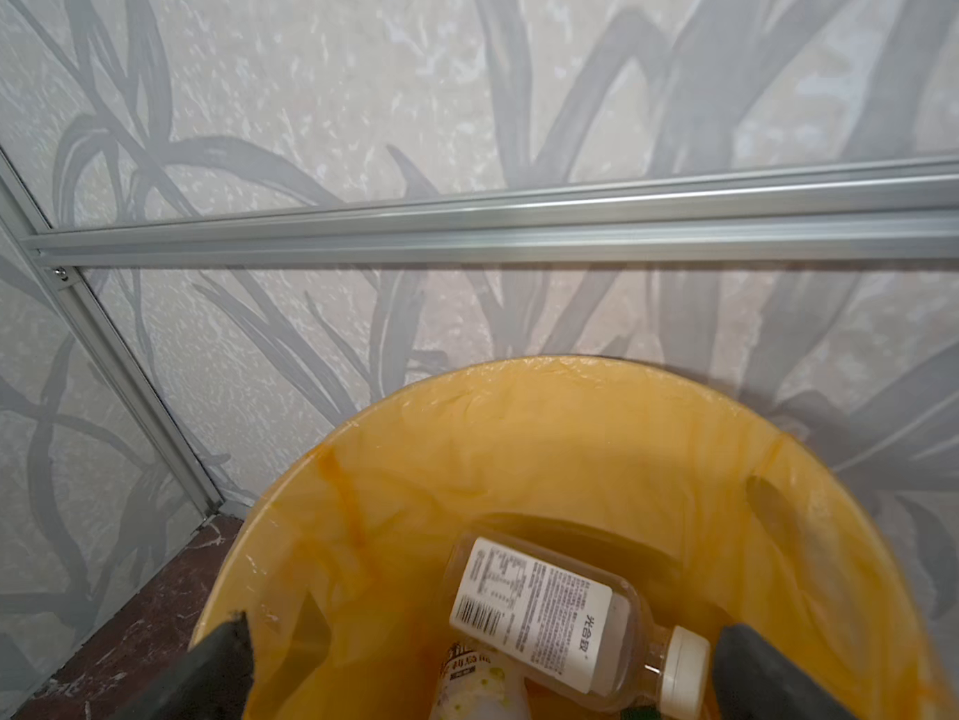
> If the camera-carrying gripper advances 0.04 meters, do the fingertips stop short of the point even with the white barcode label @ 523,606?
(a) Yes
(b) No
(a)
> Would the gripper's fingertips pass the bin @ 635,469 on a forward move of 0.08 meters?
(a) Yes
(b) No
(b)
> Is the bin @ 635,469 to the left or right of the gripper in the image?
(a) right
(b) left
(a)
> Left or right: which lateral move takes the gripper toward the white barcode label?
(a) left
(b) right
(b)
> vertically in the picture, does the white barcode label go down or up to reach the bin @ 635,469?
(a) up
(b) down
(a)
